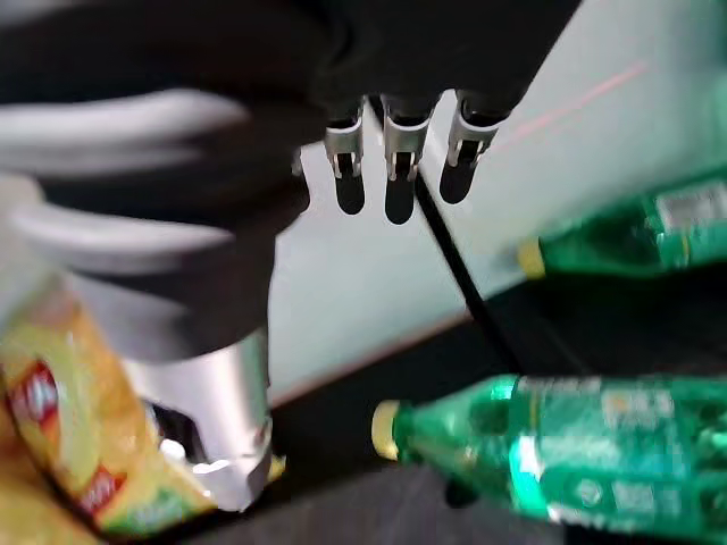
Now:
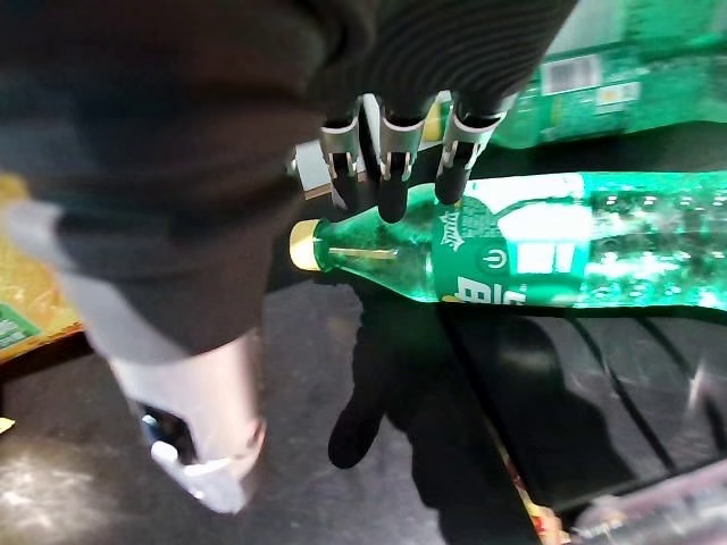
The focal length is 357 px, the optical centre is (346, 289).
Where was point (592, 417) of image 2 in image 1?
out of view
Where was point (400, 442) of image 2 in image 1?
out of view
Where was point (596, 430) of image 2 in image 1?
out of view
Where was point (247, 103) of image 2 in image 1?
on the gripper
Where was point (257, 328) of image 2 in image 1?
on the gripper
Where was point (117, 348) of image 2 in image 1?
on the gripper
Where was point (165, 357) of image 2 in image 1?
on the gripper
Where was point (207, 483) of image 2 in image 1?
on the gripper
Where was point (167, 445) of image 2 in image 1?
on the gripper
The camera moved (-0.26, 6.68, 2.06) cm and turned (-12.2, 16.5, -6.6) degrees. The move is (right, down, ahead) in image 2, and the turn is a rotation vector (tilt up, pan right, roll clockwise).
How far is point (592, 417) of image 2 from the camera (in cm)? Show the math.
In image 1: out of view, so can't triangulate
Estimated depth ≈ 15.9 cm
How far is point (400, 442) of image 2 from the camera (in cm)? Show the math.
In image 1: out of view, so can't triangulate
Estimated depth ≈ 17.6 cm
